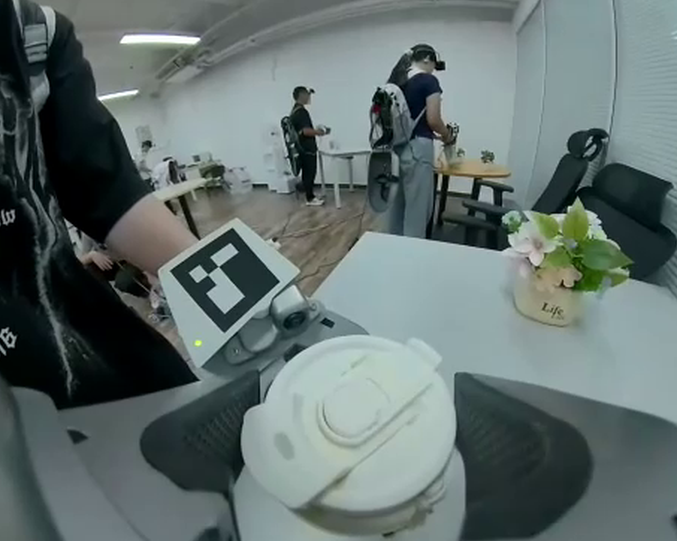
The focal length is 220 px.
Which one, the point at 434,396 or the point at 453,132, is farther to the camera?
the point at 453,132

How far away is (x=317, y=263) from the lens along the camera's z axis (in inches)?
78.15

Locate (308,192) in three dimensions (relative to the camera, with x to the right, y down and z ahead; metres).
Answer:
(-0.437, -1.126, 3.145)

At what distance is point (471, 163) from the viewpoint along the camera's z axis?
1.628m

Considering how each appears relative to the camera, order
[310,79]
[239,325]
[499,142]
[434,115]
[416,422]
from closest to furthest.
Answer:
[416,422], [239,325], [434,115], [499,142], [310,79]

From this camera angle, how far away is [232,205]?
3594mm

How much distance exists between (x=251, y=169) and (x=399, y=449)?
4631 mm

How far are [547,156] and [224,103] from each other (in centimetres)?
485.0

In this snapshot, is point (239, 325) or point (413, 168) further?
point (413, 168)

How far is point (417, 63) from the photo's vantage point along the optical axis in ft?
3.306

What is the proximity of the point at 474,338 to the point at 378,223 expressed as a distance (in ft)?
7.536

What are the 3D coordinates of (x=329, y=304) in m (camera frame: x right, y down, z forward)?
(-0.017, 0.062, 0.414)

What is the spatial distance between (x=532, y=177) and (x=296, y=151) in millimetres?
2735

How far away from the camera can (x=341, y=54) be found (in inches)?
96.96

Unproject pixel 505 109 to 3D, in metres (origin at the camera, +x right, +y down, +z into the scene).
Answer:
(2.033, -1.975, 1.993)

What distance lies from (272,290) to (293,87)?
4.064 metres

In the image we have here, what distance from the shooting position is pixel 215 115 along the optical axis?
140.77 inches

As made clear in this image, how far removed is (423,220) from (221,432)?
5.765 ft

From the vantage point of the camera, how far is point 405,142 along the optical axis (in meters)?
1.291

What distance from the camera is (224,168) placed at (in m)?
4.059

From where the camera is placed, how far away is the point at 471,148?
96.61 inches

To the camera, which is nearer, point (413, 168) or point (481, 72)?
point (413, 168)

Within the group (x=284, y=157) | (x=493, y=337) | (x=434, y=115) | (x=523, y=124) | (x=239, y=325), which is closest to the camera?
(x=239, y=325)
